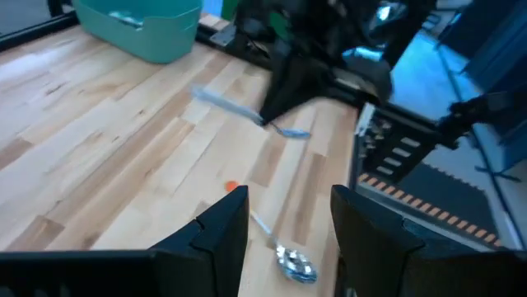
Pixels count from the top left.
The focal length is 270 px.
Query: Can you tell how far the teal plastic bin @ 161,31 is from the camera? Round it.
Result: Roughly 56 cm.
